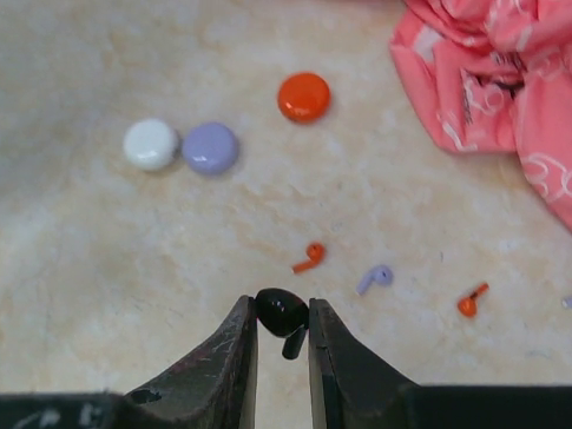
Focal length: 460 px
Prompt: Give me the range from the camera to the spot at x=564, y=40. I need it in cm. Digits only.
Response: 35.4

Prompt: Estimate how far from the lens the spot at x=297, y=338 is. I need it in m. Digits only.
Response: 0.151

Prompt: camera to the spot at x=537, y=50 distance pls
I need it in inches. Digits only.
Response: 14.3

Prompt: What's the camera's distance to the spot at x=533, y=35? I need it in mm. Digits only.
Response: 349

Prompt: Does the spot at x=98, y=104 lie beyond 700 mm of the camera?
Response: no

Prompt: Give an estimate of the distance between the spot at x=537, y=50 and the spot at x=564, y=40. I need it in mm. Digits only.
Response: 19

